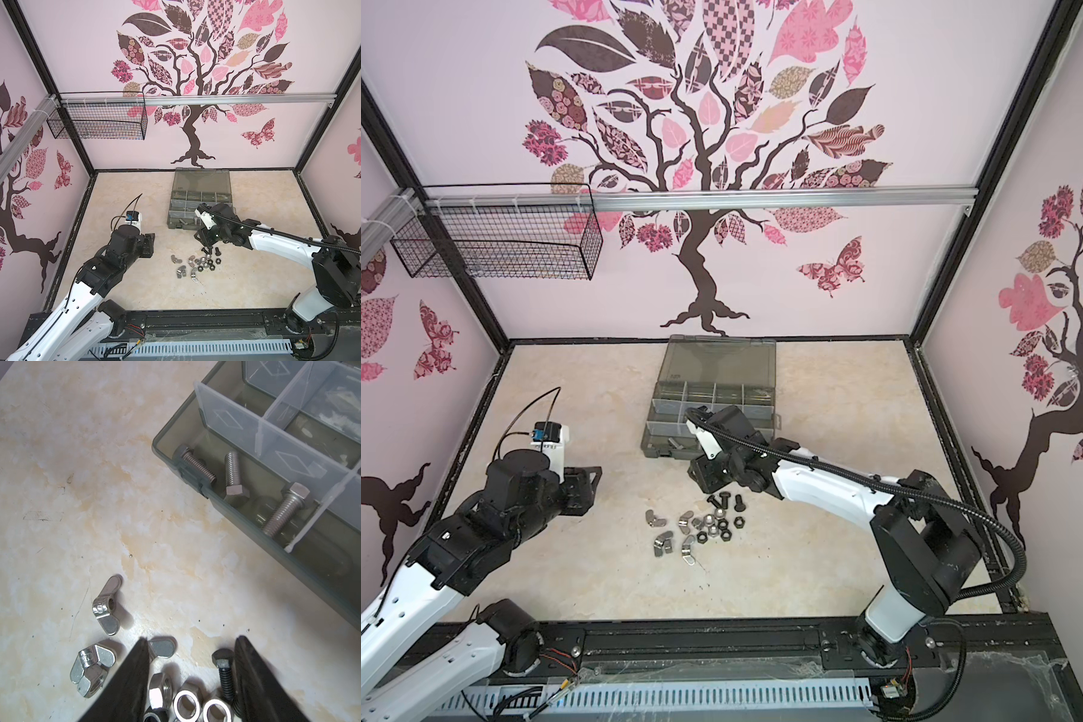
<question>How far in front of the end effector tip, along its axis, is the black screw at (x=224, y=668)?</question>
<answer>0.040 m</answer>
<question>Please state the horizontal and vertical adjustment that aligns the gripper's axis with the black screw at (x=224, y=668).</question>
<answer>0.029 m right and 0.082 m down</answer>
